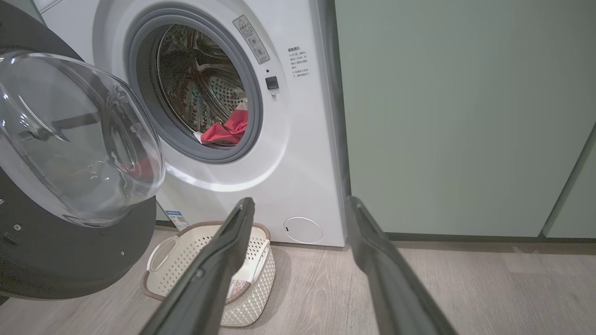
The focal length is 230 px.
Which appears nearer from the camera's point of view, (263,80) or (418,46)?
(418,46)

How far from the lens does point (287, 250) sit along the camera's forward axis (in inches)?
29.69

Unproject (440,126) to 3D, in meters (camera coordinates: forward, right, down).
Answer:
(0.426, 0.267, -0.115)

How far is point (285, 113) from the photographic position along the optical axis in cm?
48.6

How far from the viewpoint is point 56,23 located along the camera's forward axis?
1.556 feet

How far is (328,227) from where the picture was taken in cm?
64.4

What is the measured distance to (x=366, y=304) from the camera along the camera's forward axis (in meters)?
0.563

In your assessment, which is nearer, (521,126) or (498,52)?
(498,52)

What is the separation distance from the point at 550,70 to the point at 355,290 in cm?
58.6

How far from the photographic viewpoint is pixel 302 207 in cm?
62.1

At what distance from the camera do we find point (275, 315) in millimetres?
581

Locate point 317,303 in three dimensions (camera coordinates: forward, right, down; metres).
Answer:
(0.590, 0.048, 0.303)

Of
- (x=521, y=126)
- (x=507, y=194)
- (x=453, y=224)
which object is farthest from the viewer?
(x=453, y=224)

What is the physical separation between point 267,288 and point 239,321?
0.097 metres

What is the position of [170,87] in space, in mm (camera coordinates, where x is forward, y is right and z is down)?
(640, -369, -285)

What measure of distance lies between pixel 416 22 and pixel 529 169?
36.5cm

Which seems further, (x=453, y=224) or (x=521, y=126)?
(x=453, y=224)

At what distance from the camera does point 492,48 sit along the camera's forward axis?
33.8cm

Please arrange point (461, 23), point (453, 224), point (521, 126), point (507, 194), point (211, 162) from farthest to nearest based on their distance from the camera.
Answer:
point (211, 162) → point (453, 224) → point (507, 194) → point (521, 126) → point (461, 23)

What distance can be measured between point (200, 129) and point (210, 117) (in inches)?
1.79

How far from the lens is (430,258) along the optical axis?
632 mm

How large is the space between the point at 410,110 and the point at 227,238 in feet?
1.449

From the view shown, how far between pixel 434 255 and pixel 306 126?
0.516 m
